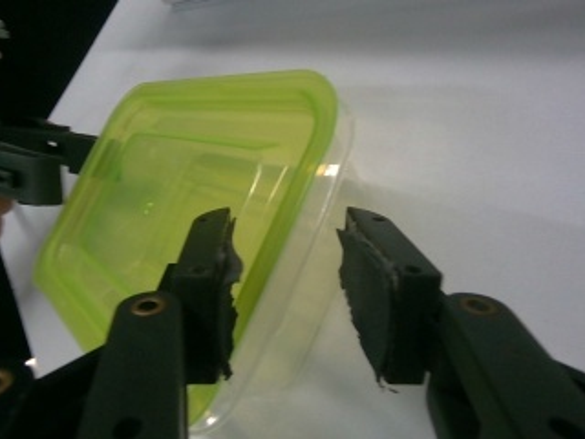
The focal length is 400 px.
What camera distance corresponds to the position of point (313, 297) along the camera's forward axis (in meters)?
0.15

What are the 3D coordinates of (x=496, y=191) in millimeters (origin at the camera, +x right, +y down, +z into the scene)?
(61, -9, 125)

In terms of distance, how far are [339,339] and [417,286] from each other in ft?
0.23

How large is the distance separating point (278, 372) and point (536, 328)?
0.270ft

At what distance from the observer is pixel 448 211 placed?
13.1cm

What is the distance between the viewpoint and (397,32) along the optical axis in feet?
0.57

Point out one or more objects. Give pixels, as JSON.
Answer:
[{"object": "container", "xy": [189, 172]}]

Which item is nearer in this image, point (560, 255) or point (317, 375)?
point (560, 255)

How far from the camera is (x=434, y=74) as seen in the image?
0.15 metres

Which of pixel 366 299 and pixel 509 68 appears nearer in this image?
pixel 366 299

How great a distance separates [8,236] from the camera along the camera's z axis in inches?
15.02

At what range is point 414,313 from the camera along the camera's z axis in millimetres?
75

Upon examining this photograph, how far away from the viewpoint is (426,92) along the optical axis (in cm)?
15.3

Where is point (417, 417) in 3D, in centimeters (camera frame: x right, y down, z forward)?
(3.5, 5.5, 11.4)

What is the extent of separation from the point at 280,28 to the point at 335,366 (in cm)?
18.6

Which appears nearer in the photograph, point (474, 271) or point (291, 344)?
point (474, 271)

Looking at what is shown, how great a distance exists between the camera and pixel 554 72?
12.8cm

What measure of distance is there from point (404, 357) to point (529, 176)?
0.247 feet
